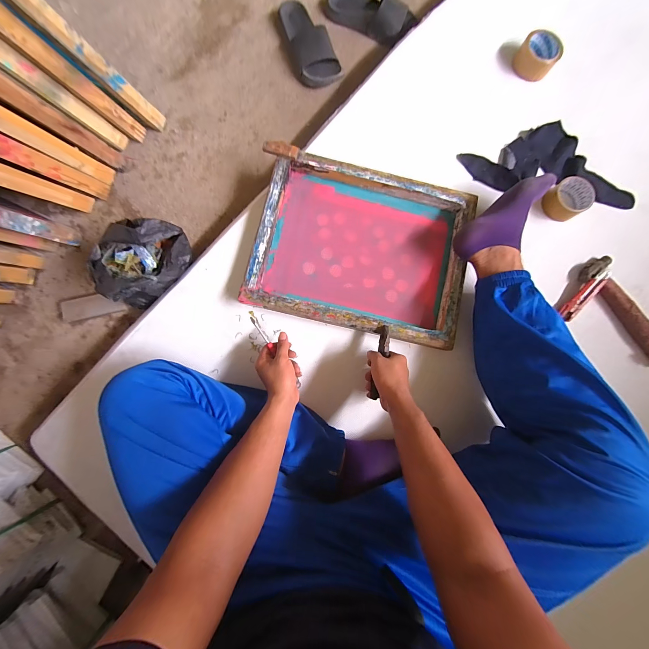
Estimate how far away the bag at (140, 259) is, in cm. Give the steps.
Edge pixels: (89, 261), (191, 261)
Physical size ≈ 21.5 cm
Apparent size = 191 − 89 = 102 px
Focal length ≈ 280 px
Distance = focal length × physical size ÷ apparent size = 280 × 21.5 ÷ 102 = 59.0 cm
